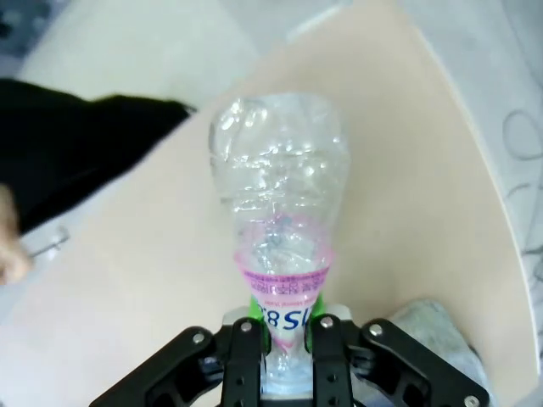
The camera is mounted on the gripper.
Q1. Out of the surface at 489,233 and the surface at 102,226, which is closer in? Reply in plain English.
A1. Comparing how far the surface at 489,233 and the surface at 102,226 are from the camera, the nearer is the surface at 489,233.

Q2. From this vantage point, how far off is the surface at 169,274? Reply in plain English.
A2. The photo places the surface at 169,274 at a depth of 30.9cm.

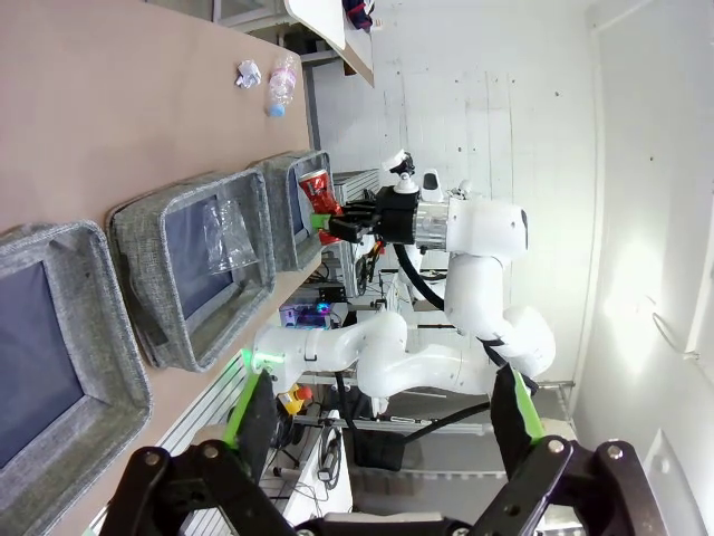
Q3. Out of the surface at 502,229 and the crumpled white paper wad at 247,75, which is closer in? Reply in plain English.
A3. Comparing how far the surface at 502,229 and the crumpled white paper wad at 247,75 are from the camera, the nearer is the surface at 502,229.

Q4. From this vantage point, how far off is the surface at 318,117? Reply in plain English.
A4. The photo places the surface at 318,117 at a depth of 365.1cm.

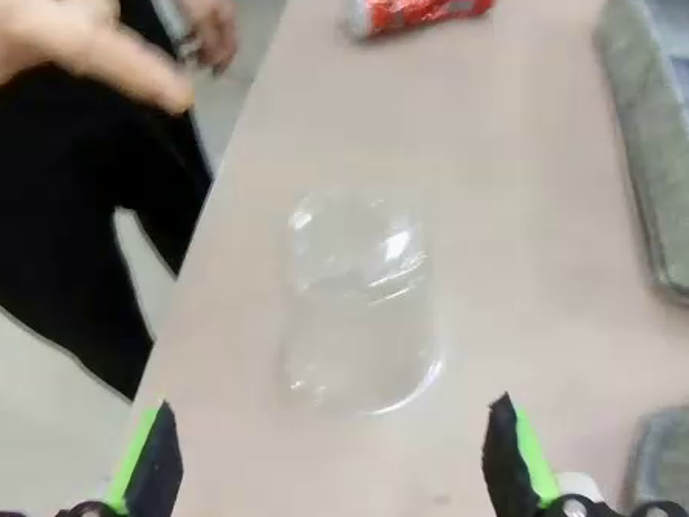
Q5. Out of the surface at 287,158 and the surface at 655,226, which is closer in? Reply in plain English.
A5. Comparing how far the surface at 287,158 and the surface at 655,226 are from the camera, the nearer is the surface at 655,226.

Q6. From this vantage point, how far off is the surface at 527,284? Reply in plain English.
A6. The photo places the surface at 527,284 at a depth of 31.9cm.

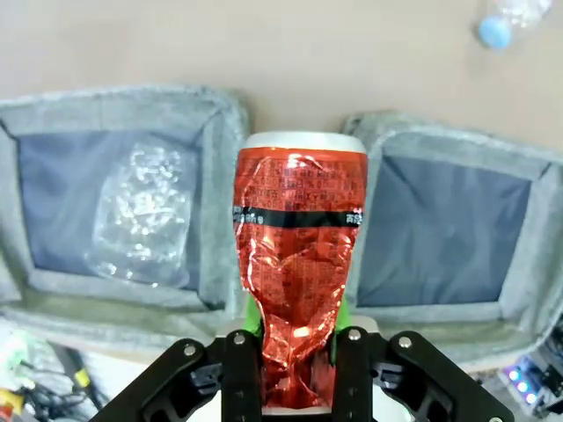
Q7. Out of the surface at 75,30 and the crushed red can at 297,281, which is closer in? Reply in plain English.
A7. Comparing how far the surface at 75,30 and the crushed red can at 297,281 are from the camera, the nearer is the crushed red can at 297,281.

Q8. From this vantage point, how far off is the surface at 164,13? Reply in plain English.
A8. The photo places the surface at 164,13 at a depth of 23.2cm.

